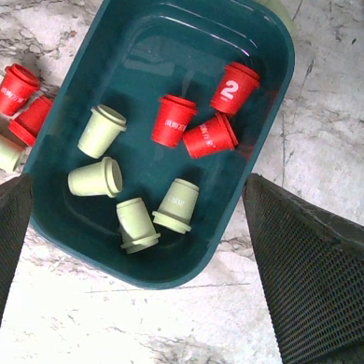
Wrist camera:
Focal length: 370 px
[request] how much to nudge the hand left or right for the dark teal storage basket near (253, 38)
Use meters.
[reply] 0.10 m to the right
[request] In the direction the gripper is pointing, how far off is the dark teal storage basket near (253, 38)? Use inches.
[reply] approximately 8 in
